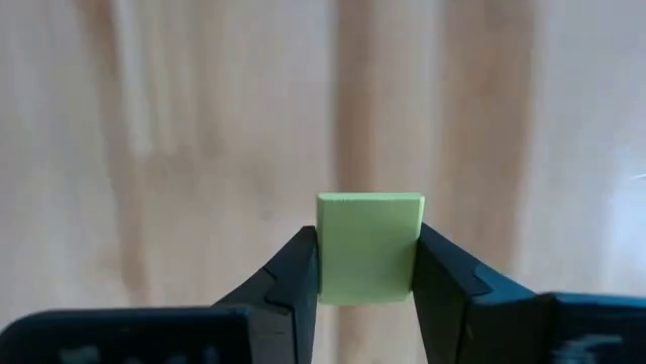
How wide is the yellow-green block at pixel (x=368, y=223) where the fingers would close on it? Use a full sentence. The real width of the yellow-green block at pixel (x=368, y=223) is roughly 2.7 cm.
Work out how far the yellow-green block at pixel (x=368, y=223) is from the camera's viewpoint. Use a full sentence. The yellow-green block at pixel (x=368, y=223) lies at roughly 9.3 cm from the camera.
